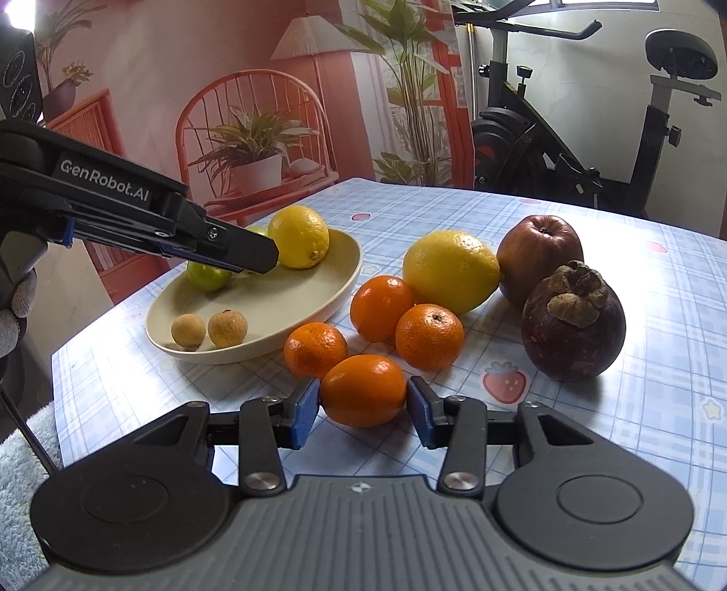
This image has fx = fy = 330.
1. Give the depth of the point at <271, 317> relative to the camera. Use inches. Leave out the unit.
10.2
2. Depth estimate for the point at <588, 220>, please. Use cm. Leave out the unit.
31.5
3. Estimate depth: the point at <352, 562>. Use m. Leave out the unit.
0.038
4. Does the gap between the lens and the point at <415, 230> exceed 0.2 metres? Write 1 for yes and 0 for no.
1
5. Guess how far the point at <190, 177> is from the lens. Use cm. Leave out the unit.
75.1
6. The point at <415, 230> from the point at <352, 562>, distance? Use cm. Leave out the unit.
34.4
